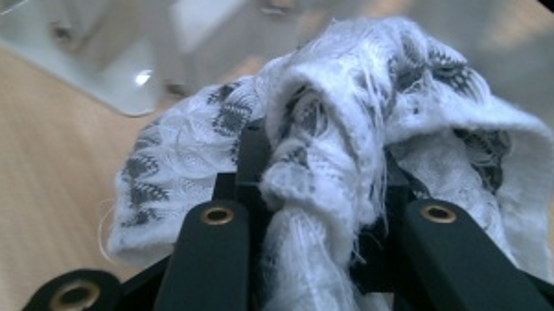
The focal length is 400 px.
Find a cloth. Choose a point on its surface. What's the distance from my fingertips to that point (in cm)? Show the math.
Where the fingertips would meet: at (301, 144), depth ≈ 11.2 cm
Cloth: at (374, 91), depth ≈ 7.7 cm
Forward = object depth − fingertip depth = 7.7 − 11.2 = -3.5 cm
Right of the fingertips ≈ 1.1 cm
Down from the fingertips ≈ -1.2 cm
Distance = √(forward² + right² + down²) = √((-3.5)² + 1.1² + (-1.2)²) = 3.9 cm
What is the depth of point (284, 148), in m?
0.08
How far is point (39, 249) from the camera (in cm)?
13.5
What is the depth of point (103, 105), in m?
0.18
